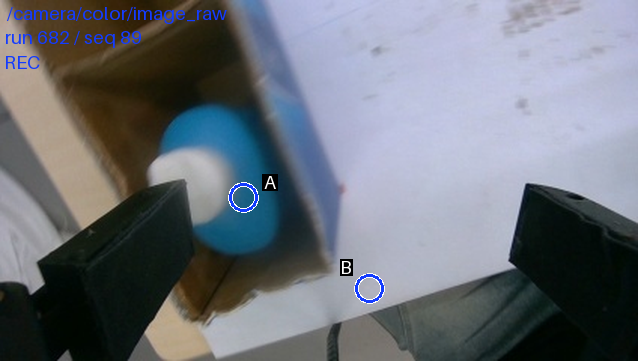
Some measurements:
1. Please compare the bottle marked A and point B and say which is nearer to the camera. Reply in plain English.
The bottle marked A, by the look of it.
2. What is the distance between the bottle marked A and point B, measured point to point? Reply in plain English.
It's about 9.4 inches.
